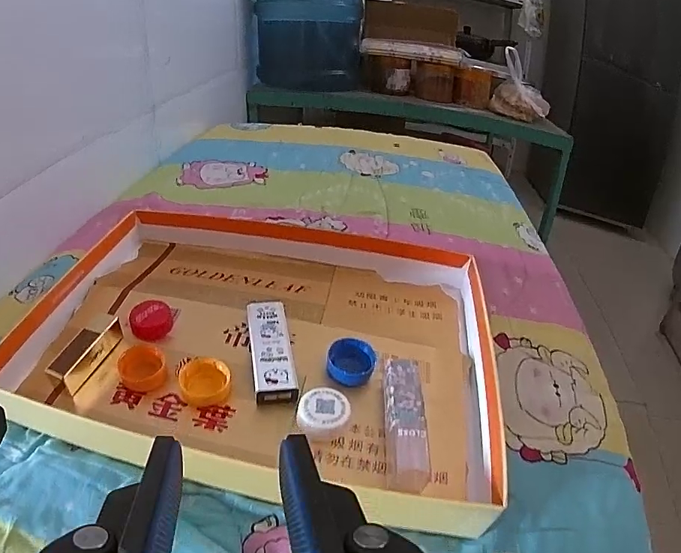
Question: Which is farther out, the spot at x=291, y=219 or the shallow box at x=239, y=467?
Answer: The spot at x=291, y=219.

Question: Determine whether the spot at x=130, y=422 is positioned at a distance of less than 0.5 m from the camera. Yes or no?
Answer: Yes.

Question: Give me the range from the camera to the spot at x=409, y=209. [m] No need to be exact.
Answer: 0.52 m.

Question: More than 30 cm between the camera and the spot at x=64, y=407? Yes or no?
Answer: No.

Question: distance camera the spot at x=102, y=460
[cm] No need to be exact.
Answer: 21 cm.

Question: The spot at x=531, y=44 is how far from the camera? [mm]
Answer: 1830 mm.

